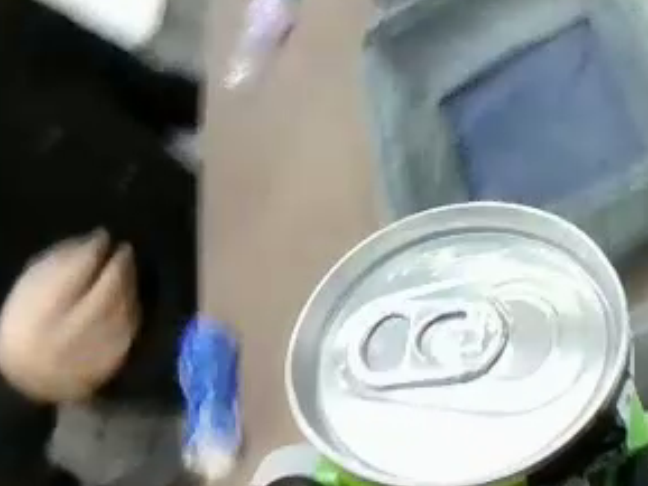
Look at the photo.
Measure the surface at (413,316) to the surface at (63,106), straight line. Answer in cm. 88.3 centimeters
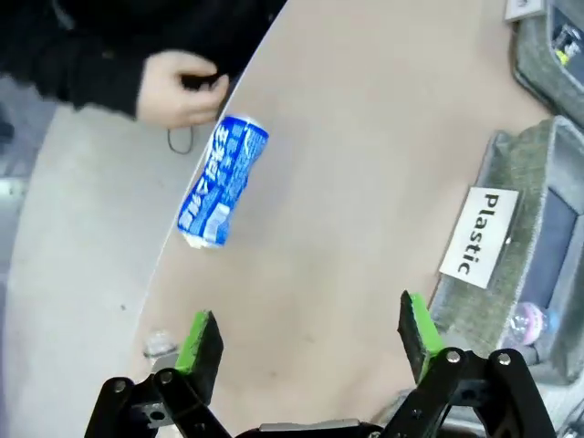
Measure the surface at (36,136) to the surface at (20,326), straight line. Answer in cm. 94.0 centimeters
